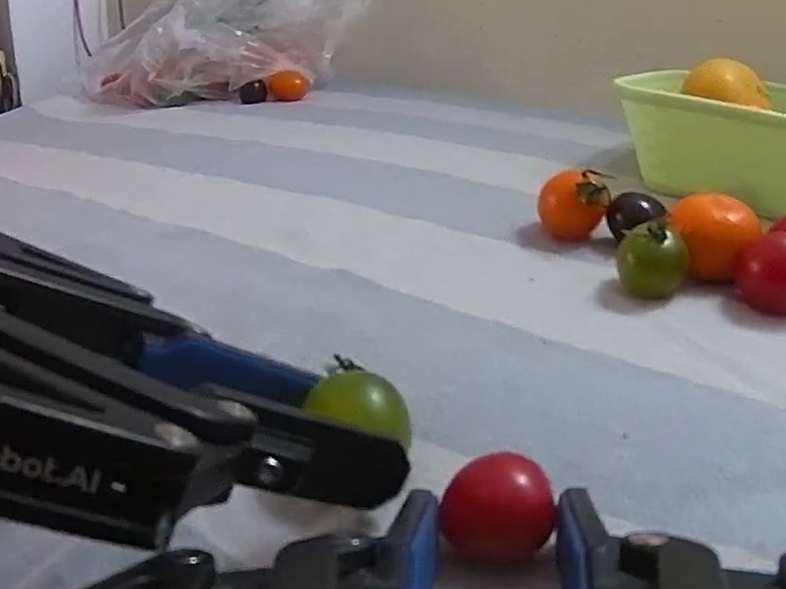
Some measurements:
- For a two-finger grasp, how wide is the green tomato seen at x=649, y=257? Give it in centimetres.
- roughly 2.6 cm
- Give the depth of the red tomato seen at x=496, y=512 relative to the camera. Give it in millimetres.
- roughly 142 mm
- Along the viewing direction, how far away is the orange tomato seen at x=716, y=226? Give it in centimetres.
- roughly 26.7 cm
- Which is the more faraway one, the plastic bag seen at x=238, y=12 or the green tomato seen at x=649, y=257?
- the plastic bag
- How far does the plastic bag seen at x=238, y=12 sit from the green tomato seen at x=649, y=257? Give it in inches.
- roughly 19.6 in
